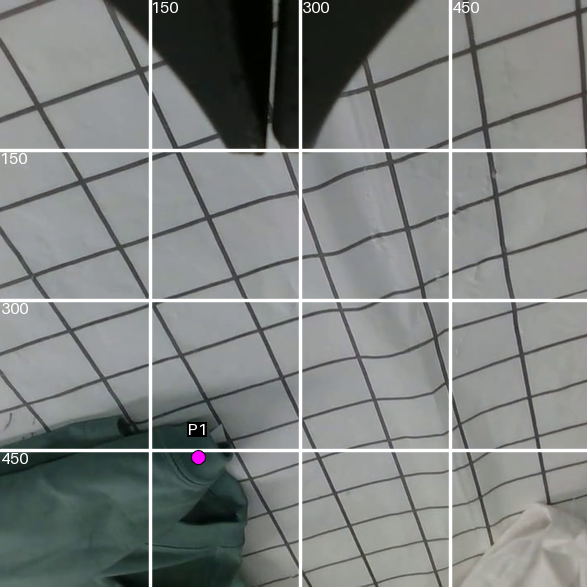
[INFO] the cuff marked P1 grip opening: 0.03 meters
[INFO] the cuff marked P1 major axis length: 0.04 meters
